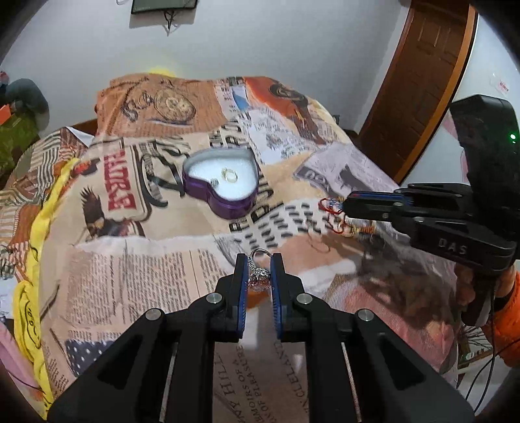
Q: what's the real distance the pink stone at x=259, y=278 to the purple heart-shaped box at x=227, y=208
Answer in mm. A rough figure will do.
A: Roughly 118 mm
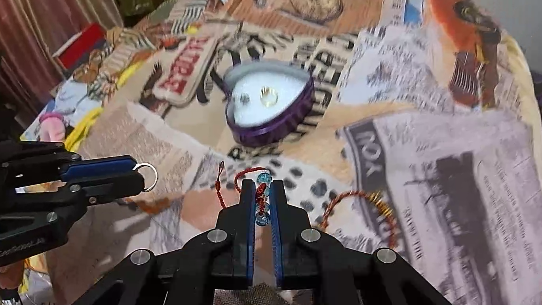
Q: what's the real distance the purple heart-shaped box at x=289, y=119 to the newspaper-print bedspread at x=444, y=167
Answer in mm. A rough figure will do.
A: Roughly 160 mm
